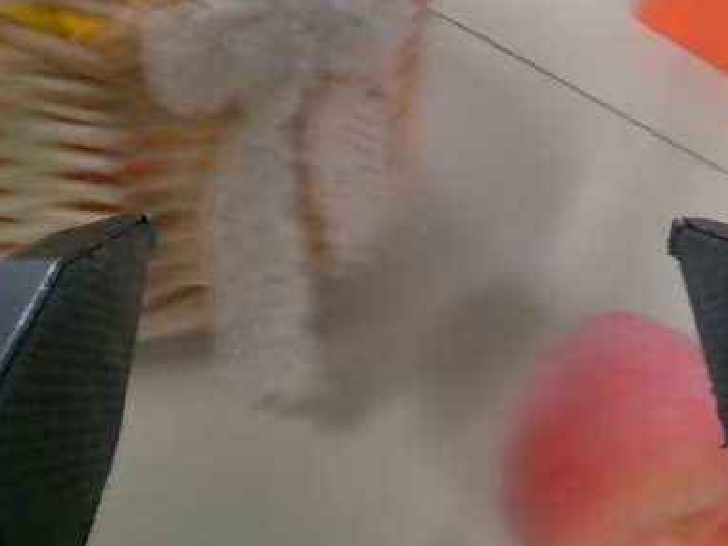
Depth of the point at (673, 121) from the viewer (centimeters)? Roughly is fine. 30
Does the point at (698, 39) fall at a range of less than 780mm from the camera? Yep
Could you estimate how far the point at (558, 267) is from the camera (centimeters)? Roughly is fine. 23
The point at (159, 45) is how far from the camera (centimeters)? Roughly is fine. 11
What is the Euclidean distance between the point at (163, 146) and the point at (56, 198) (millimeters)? 24
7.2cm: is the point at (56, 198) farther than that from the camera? Yep
